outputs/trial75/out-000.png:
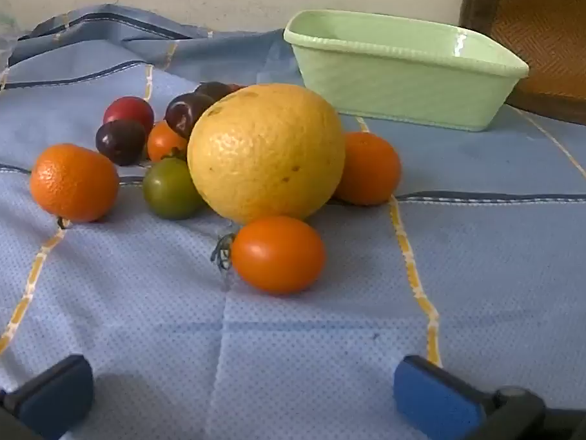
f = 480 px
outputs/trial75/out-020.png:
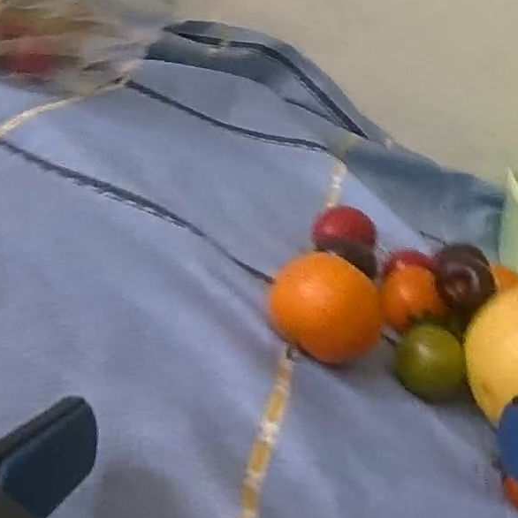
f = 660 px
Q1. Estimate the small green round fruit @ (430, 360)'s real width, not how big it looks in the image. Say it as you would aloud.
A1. Twenty-seven millimetres.

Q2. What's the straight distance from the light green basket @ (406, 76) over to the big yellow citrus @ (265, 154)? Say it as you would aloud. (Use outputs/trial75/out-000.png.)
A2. One hundred sixty-two millimetres.

